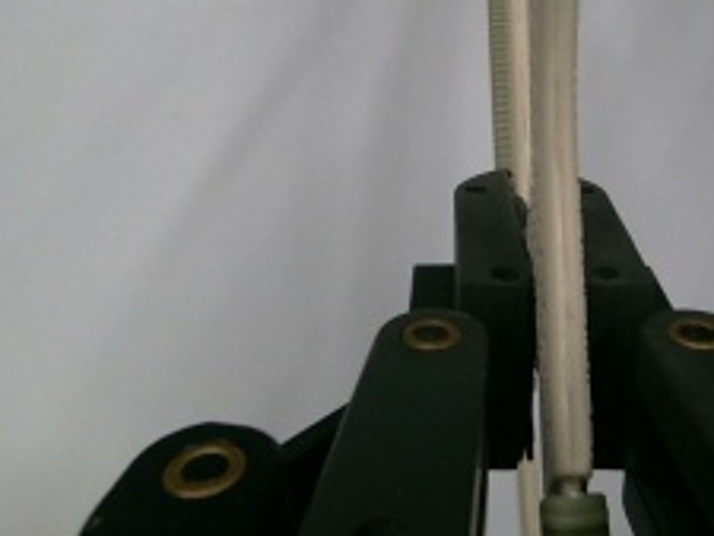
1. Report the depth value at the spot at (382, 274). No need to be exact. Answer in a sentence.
Looking through the camera, the spot at (382, 274) is about 22 centimetres away.
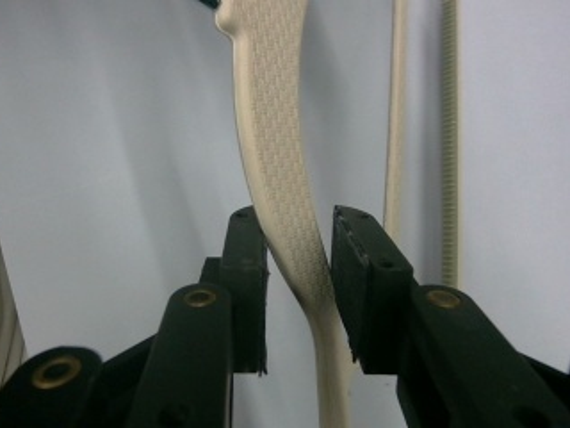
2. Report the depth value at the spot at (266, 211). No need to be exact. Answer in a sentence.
Looking through the camera, the spot at (266, 211) is about 8 centimetres away.
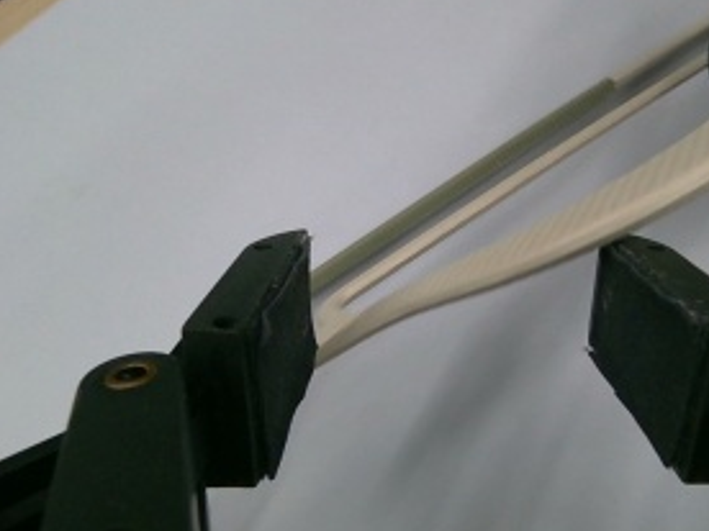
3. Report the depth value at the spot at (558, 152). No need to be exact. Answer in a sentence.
Looking through the camera, the spot at (558, 152) is about 21 centimetres away.
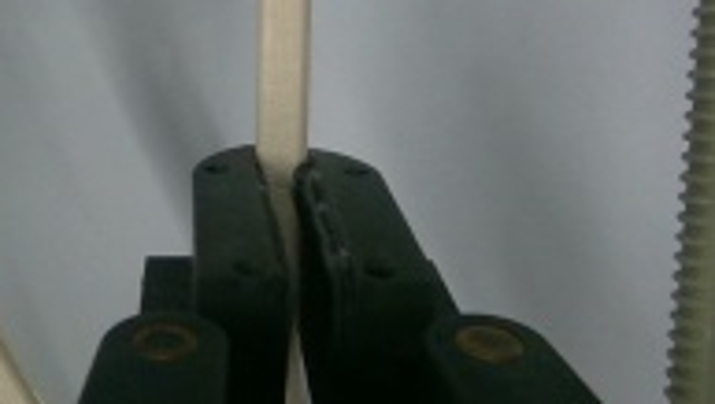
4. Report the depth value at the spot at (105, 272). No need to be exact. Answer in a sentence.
Looking through the camera, the spot at (105, 272) is about 18 centimetres away.
